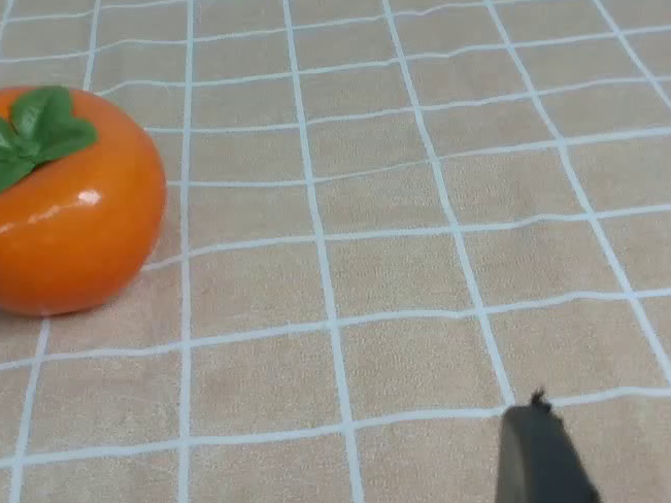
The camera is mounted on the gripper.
The real-world distance between pixel 212,429 and the orange persimmon seen at 33,204 is approximately 3 inches.
The actual distance between pixel 212,471 and pixel 559,23 is close to 11 inches.
Between pixel 183,176 and the orange persimmon seen at 33,204, the one lying at greater depth is pixel 183,176.
The distance between the lens and pixel 559,23 is 17 inches.
The photo places pixel 361,350 at a depth of 11 inches.
